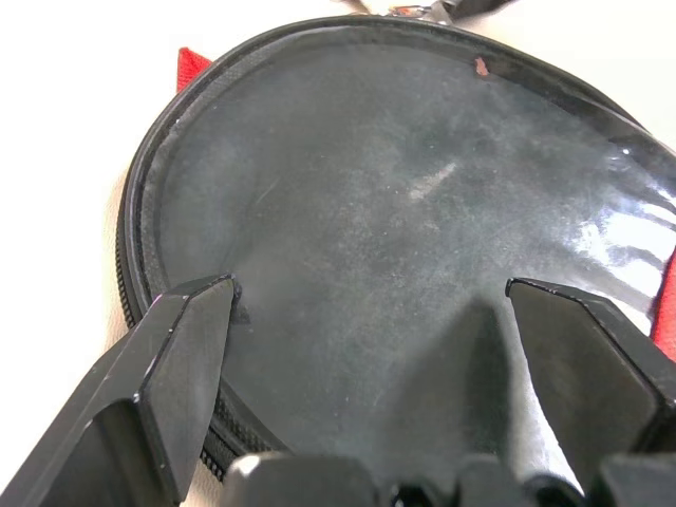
From the lens, point (150,231) is about four inches away.
The distance between the lens and point (440,444) is four inches.
Taking depth into account, point (547,277) and point (150,231) are five inches apart.
